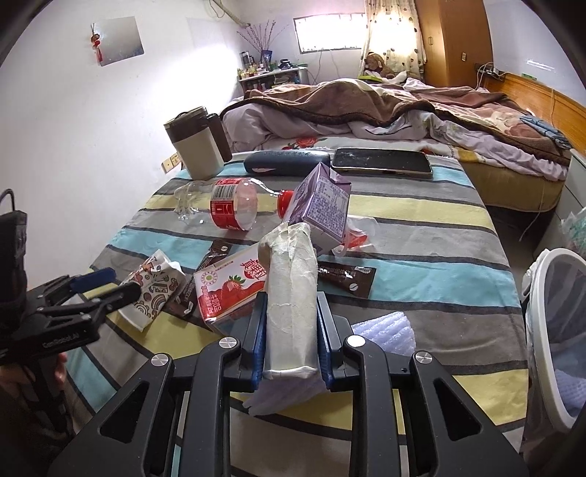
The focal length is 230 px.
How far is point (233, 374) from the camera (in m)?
0.067
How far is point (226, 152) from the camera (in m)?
0.364
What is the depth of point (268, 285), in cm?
11.5
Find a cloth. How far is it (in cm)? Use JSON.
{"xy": [438, 257], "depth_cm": 17.7}
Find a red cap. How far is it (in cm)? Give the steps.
Position in the image: (284, 199)
Edge pixels: (278, 213), (287, 190)
Span in pixels = √((287 - 278)² + (213 - 190)²) = 25 px
Real span ≈ 2.6 cm
Depth = focal length · real span / span in pixels = 230 · 2.6 / 25 = 23.9 cm
